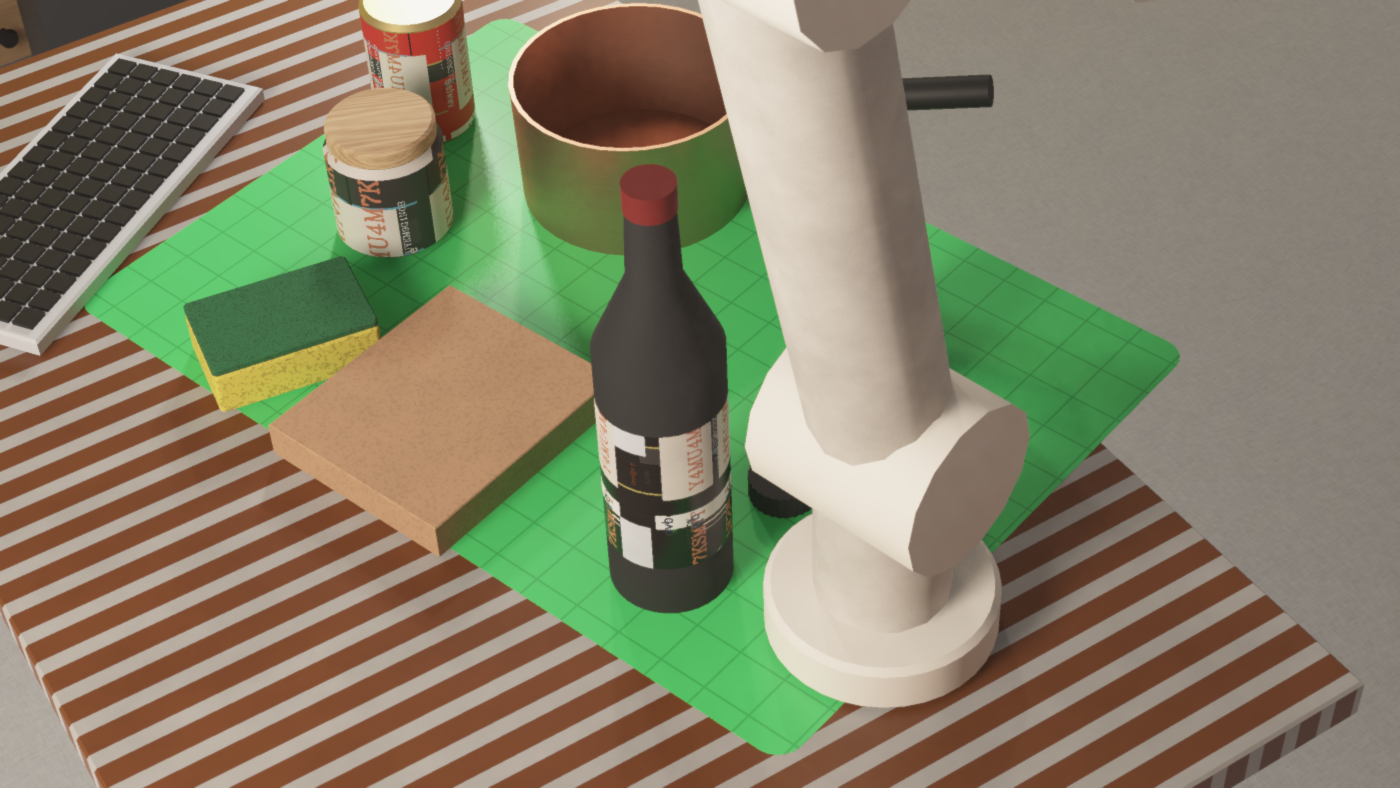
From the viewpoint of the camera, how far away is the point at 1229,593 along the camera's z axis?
1.398 metres

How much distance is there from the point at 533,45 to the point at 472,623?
465 millimetres

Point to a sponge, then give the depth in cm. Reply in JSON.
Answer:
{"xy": [281, 332], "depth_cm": 153.2}

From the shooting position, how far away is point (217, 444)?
4.969ft

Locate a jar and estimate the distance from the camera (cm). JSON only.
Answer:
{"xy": [387, 172], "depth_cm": 158.5}

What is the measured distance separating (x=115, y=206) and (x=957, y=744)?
0.735 metres

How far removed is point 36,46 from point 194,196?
4.919ft

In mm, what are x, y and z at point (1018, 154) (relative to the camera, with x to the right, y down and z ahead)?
(420, -316, 3089)

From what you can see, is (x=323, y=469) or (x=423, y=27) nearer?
(x=323, y=469)

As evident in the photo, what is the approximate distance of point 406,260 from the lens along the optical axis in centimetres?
163.8

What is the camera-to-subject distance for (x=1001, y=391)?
60.09 inches

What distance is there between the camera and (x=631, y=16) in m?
1.691

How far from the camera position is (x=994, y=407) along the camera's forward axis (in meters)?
1.235

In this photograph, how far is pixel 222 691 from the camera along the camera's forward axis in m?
1.369

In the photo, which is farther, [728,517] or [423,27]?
[423,27]

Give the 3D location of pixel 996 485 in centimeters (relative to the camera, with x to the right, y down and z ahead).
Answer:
(16.2, 5.0, 128.2)

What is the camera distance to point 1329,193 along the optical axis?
3012 mm

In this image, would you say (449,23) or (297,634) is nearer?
(297,634)

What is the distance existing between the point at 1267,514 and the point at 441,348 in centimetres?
136.1
